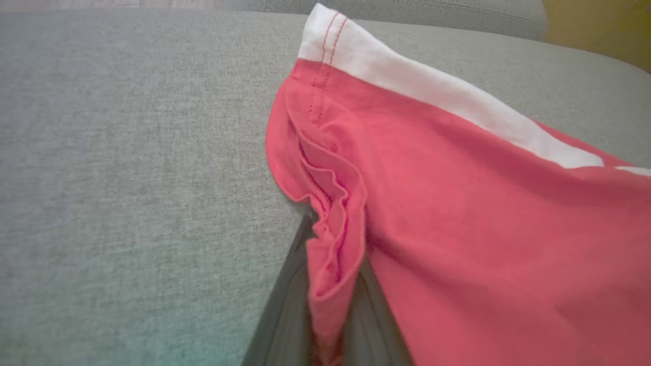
Estimate, in the real 3D scene, the distance from the spot at (164, 294) to the spot at (101, 200). Roughly is fine.

4cm or so.

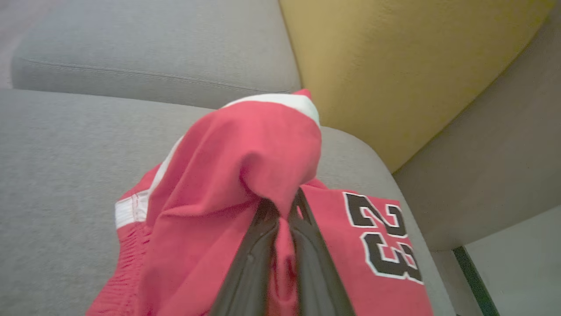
Estimate, in the real 3D scene, the distance from the spot at (317, 48) to the spot at (53, 83). Roughly is fine.

50cm or so.

